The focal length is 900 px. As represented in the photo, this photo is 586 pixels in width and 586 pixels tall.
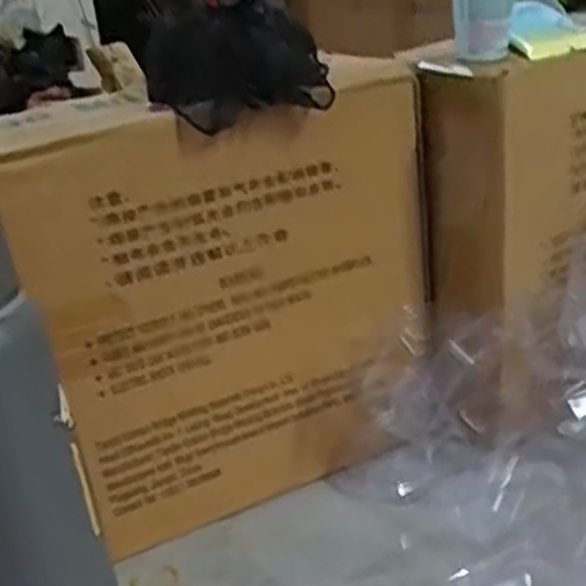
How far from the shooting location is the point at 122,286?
53.4 centimetres

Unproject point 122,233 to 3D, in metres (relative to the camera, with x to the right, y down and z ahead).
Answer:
(-0.095, -0.031, 0.524)

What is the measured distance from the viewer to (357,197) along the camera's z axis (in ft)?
1.959

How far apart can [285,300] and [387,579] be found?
19.4 cm

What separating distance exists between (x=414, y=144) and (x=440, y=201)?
4.0 centimetres

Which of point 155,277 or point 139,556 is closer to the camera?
point 155,277

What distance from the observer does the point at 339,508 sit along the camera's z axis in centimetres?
62.6

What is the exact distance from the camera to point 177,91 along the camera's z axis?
1.872 ft

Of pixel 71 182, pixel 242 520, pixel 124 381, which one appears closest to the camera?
pixel 71 182

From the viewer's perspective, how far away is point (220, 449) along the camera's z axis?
0.610 m

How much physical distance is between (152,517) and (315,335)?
16.5cm

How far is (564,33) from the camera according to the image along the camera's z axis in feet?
1.983

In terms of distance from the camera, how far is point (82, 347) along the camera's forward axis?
1.755ft

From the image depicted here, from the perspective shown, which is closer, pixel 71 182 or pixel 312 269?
pixel 71 182

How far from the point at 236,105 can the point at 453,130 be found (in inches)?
5.69

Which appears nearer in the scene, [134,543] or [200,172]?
[200,172]

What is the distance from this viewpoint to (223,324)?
57.8 cm

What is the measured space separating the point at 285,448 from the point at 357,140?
214mm

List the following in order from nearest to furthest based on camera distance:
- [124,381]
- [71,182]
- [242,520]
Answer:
1. [71,182]
2. [124,381]
3. [242,520]

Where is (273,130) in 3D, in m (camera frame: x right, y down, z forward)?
(-0.011, -0.092, 0.548)

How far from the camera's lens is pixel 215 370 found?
1.924 feet

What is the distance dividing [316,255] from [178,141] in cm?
12.4

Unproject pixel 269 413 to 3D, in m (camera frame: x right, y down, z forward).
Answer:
(-0.016, 0.083, 0.616)
